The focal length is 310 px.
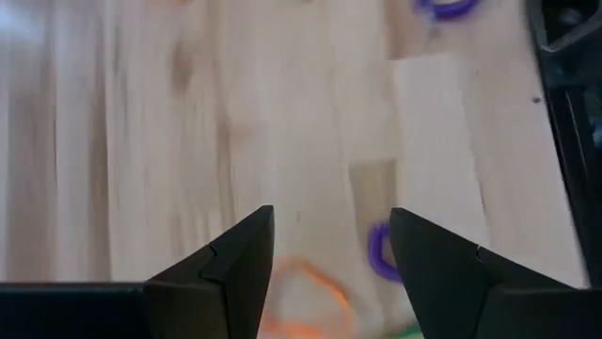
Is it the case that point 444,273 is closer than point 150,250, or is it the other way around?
point 444,273

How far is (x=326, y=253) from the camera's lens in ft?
0.664

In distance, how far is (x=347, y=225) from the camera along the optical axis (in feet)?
0.665

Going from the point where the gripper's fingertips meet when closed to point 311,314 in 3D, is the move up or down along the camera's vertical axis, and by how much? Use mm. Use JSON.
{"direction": "down", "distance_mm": 74}

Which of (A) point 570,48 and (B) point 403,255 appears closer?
(B) point 403,255

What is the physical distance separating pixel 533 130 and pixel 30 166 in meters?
0.369

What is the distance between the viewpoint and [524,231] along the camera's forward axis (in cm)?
18.8

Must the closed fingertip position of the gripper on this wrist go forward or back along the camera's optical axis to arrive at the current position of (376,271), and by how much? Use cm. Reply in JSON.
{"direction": "forward", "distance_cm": 8.4}

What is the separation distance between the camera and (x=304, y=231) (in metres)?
0.206

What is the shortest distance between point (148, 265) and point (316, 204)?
0.423ft

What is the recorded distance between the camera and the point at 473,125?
0.655ft

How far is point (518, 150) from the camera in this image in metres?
0.194

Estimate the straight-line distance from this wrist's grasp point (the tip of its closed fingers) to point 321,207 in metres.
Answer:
0.097

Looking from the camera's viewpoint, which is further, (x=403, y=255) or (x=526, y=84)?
(x=526, y=84)

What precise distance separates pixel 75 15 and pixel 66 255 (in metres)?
0.195

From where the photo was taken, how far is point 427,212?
0.647 ft

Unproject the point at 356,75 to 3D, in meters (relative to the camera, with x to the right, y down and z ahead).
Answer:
(0.037, -0.068, 0.214)

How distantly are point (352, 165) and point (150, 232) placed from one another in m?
0.153

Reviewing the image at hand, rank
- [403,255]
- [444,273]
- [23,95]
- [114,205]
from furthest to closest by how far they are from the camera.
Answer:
[23,95], [114,205], [403,255], [444,273]

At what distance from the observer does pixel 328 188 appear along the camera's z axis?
0.207 m

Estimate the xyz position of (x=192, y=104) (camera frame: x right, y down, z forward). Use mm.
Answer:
(-83, -51, 228)

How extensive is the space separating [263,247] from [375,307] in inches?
5.36

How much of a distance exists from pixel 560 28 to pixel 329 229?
0.602 ft

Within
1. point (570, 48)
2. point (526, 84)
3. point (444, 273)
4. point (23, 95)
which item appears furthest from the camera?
point (23, 95)

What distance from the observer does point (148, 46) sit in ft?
0.783

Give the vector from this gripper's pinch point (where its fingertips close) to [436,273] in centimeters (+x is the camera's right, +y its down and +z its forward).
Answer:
(2.3, 0.6, -3.5)

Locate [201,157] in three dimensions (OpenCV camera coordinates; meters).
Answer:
(-0.074, -0.010, 0.222)
